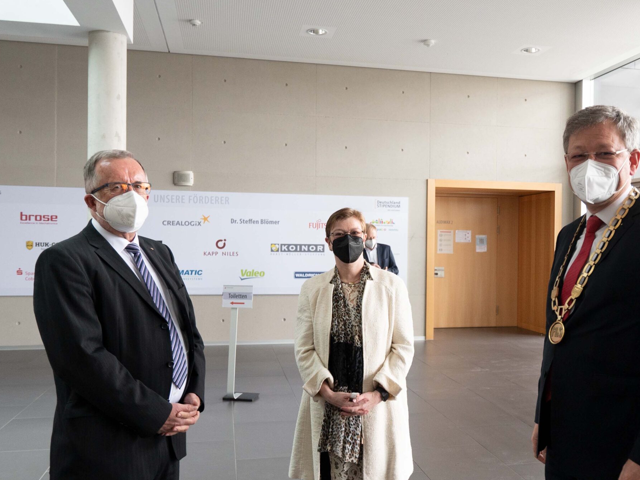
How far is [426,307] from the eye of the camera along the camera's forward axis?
8.79 m

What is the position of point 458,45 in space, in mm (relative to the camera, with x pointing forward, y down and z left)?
(7695, -2704, -1933)

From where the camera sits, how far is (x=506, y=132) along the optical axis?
907cm

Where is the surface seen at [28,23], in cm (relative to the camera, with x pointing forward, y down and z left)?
(525, -192, 258)

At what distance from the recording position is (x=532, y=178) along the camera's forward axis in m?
9.13

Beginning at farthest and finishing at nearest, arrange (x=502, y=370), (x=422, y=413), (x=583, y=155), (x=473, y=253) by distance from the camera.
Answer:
(x=473, y=253) > (x=502, y=370) > (x=422, y=413) > (x=583, y=155)

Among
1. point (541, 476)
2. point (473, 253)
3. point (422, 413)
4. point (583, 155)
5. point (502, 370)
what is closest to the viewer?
point (583, 155)

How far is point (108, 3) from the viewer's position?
4.58 metres

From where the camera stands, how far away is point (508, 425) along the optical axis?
15.1ft

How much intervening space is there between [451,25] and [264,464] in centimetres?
566

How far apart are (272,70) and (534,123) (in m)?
4.39

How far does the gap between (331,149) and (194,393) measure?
22.7 feet

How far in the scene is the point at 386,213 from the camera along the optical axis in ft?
28.5

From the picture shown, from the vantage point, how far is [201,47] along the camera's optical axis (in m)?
8.13

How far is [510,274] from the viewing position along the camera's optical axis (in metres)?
10.0

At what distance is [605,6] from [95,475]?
22.5ft

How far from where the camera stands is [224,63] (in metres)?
8.46

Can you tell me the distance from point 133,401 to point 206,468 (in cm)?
240

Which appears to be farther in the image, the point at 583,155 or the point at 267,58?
the point at 267,58

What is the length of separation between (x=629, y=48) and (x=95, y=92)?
22.4 feet

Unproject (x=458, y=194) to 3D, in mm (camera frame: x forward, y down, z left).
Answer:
(9719, -809, -2452)

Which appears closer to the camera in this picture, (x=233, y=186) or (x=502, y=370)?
(x=502, y=370)
